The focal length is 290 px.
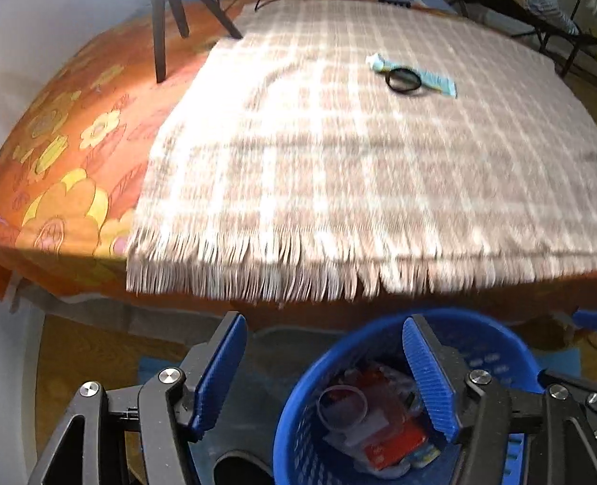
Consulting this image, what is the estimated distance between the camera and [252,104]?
25.5 cm

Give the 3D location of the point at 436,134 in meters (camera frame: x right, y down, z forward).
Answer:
(0.124, -0.099, 0.233)

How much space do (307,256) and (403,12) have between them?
50.6 cm

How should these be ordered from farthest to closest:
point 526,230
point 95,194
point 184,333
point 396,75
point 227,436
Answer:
point 184,333, point 227,436, point 396,75, point 95,194, point 526,230

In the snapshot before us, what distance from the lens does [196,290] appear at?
0.636 ft

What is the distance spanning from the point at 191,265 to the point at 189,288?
0.057 feet

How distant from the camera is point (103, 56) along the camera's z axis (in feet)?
1.352

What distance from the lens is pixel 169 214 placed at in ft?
0.683

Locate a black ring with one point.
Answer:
(403, 80)

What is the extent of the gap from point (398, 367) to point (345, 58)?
1.387 ft

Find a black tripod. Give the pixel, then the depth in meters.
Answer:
[159,29], 0.265 meters

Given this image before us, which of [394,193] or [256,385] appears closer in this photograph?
[394,193]

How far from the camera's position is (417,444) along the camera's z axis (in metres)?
0.275

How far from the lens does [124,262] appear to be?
0.652 ft

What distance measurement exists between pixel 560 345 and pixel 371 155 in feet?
1.912

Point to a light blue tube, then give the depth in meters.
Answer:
(436, 81), 0.271 meters

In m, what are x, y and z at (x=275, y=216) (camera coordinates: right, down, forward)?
(-0.016, -0.018, 0.202)

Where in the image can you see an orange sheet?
[65,152]

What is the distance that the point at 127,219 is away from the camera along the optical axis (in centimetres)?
21.3

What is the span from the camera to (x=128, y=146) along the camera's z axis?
25.6 cm

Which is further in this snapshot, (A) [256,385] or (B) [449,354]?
(A) [256,385]
